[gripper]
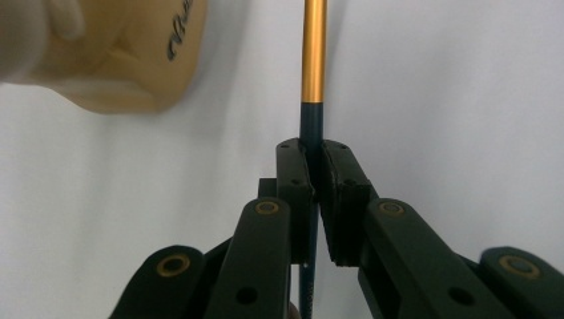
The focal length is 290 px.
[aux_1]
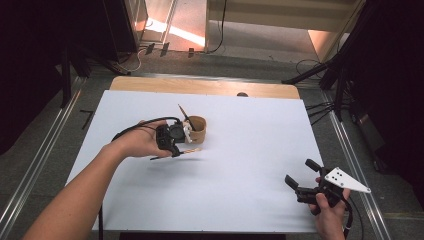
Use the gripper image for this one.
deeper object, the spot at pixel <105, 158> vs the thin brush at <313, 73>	the spot at pixel <105, 158>
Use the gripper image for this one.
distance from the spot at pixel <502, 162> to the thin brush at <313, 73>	4.4 inches
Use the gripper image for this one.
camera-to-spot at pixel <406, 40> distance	5.1 inches
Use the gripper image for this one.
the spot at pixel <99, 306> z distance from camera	6.1 inches
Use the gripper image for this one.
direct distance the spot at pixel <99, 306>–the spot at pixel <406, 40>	8.1 inches
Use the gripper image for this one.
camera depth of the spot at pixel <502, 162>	5.4 inches
